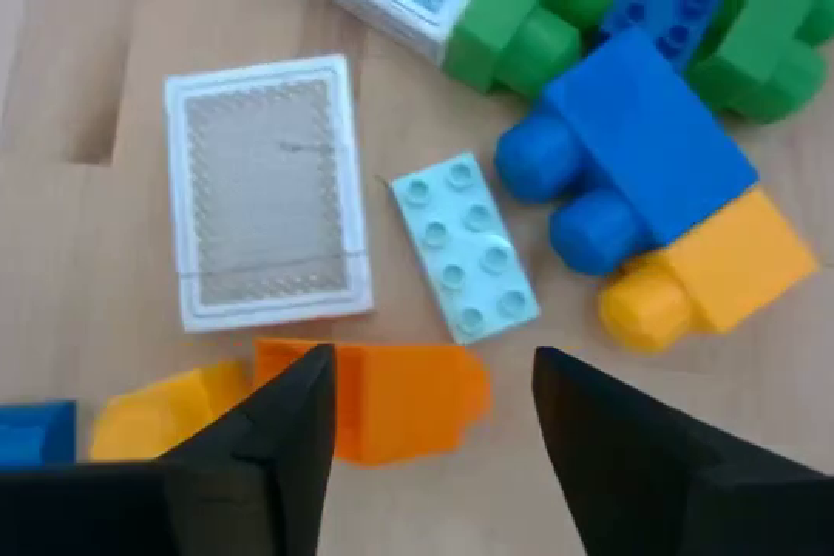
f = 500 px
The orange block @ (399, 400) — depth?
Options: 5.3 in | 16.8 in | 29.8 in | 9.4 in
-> 5.3 in
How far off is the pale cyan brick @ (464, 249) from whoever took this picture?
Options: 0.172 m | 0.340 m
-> 0.172 m
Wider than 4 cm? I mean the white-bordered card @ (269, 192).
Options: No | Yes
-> Yes
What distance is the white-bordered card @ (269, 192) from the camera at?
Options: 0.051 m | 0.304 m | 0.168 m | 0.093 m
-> 0.168 m
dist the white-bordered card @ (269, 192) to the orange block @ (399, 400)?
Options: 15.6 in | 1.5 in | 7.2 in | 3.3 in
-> 3.3 in
